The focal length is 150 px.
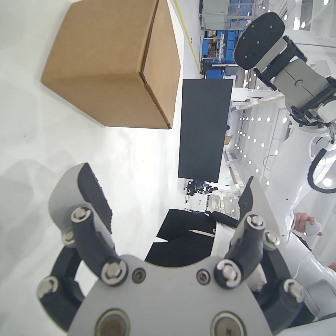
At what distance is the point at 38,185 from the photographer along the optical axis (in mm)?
115

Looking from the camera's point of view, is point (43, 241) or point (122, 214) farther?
point (122, 214)

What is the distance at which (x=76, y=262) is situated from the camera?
7.9cm

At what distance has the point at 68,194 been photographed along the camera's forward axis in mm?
88

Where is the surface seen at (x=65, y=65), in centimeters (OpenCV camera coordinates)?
(-7.2, -7.2, 10.3)

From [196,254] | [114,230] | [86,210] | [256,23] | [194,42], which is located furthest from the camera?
[194,42]

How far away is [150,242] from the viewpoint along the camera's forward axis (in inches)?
15.70

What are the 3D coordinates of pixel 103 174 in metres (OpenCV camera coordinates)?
(-0.081, 0.008, 0.188)

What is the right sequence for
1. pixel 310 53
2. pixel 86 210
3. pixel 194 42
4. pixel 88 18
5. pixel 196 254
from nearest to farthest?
pixel 86 210
pixel 88 18
pixel 196 254
pixel 194 42
pixel 310 53

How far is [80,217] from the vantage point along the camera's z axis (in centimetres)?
7.8

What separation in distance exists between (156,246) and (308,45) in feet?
27.354

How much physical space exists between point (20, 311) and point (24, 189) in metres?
0.095

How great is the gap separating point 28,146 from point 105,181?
0.095 metres

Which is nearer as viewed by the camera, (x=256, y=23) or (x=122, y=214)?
(x=256, y=23)

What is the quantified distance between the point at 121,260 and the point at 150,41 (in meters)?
0.122

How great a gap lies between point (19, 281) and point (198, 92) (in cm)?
115.6

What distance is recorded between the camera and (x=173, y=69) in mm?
146

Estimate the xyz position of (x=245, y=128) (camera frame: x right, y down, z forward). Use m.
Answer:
(3.509, -1.774, 6.817)

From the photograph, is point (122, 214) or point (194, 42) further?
point (194, 42)

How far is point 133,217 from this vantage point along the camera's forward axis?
11.14 inches

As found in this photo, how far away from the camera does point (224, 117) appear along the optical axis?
1.046 meters

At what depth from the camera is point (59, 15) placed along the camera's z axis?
112mm

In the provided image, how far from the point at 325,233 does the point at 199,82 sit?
7.938 m
